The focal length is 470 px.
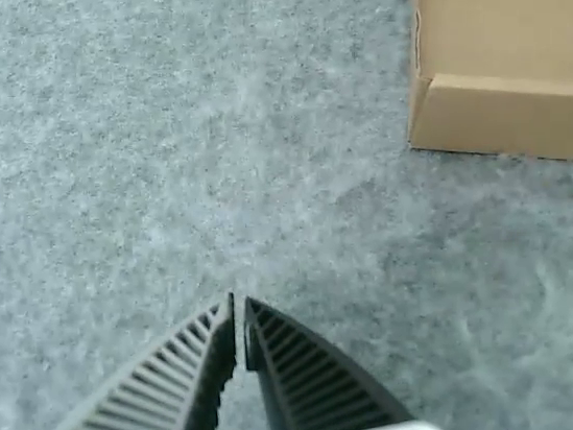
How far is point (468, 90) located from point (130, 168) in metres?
0.145

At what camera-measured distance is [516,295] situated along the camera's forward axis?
18.5 cm

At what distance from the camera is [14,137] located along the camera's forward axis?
22.7 centimetres

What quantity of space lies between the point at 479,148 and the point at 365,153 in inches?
1.84

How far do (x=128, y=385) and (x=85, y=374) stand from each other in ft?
0.362

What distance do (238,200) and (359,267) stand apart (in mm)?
58

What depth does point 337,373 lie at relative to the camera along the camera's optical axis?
3.68 inches

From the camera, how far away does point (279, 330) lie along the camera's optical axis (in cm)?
11.1

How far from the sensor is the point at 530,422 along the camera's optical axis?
0.168 m

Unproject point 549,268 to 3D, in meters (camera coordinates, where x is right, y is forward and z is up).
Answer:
(0.102, 0.186, -0.021)

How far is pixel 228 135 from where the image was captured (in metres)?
0.219

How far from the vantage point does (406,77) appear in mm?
223

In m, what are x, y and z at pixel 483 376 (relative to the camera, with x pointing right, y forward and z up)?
(0.072, 0.175, -0.059)

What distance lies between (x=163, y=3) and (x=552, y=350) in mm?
243

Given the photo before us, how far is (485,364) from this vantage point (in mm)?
176

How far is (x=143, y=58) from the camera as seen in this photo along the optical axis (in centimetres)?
24.2

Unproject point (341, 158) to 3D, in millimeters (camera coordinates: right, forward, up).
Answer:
(24, 207, 25)

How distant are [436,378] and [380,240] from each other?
2.20 inches
